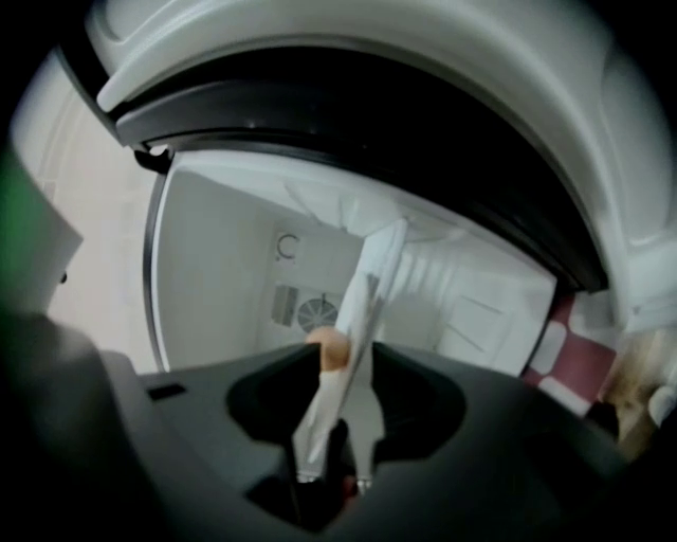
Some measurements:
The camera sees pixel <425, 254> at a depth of 29.9 centimetres.
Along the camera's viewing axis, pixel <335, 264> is 29.7 centimetres out.
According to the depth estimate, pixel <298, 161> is 7.3 centimetres from the camera.
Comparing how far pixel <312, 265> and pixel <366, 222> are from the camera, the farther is pixel <312, 265>.
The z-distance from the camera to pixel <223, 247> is 16.9 centimetres.
